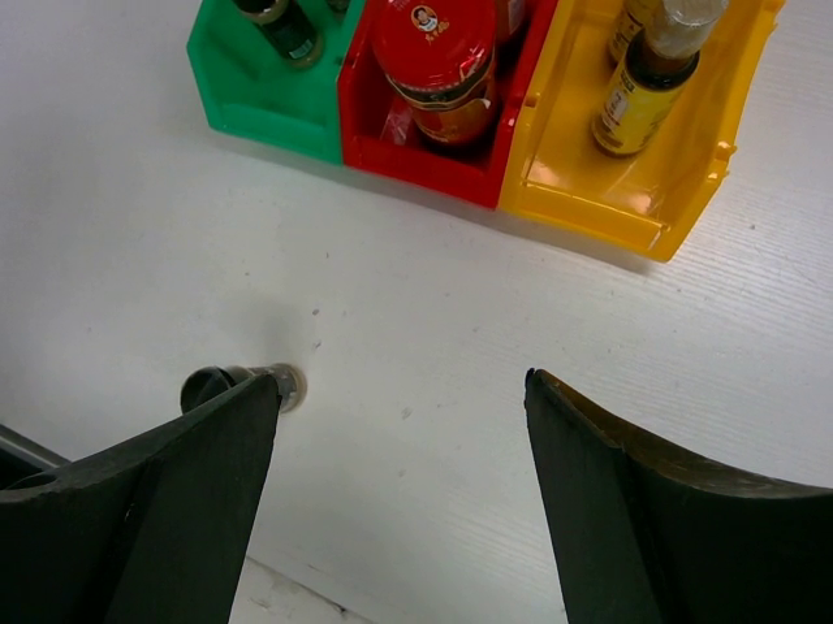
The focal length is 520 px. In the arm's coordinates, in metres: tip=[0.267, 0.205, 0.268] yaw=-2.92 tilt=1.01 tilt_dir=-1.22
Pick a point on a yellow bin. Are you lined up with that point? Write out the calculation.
Yellow bin: pixel (562, 169)
Spot straight below the gripper: (484, 379)
Offset right in the picture ≈ 0.064 m
Offset up in the picture ≈ 0.151 m
Picture right, in the arm's axes = (cos(yaw), sin(yaw)) = (cos(-2.92), sin(-2.92)) = (-0.976, -0.220)
Picture up, in the arm's axes = (-sin(yaw), cos(yaw)) = (0.220, -0.976)
Move = offset right · picture right + offset up · picture up = 0.064 · (-0.976, -0.220) + 0.151 · (0.220, -0.976) = (-0.029, -0.161) m
Goal = tip + move = (0.267, 0.205) + (-0.029, -0.161) = (0.238, 0.044) m
Distance to move = √((-0.029)² + (-0.161)²) = 0.164 m
Lined up (within 0.02 m)? 0.164 ≥ 0.02, so no
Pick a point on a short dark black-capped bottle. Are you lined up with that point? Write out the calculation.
Short dark black-capped bottle: pixel (281, 20)
Spot straight below the gripper: (484, 379)
Offset right in the picture ≈ -0.128 m
Offset up in the picture ≈ 0.256 m
Picture right, in the arm's axes = (cos(yaw), sin(yaw)) = (cos(-2.92), sin(-2.92)) = (-0.976, -0.220)
Picture up, in the arm's axes = (-sin(yaw), cos(yaw)) = (0.220, -0.976)
Move = offset right · picture right + offset up · picture up = -0.128 · (-0.976, -0.220) + 0.256 · (0.220, -0.976) = (0.181, -0.222) m
Goal = tip + move = (0.267, 0.205) + (0.181, -0.222) = (0.448, -0.017) m
Distance to move = √(0.181² + (-0.222)²) = 0.286 m
Lined up (within 0.02 m)? 0.286 ≥ 0.02, so no
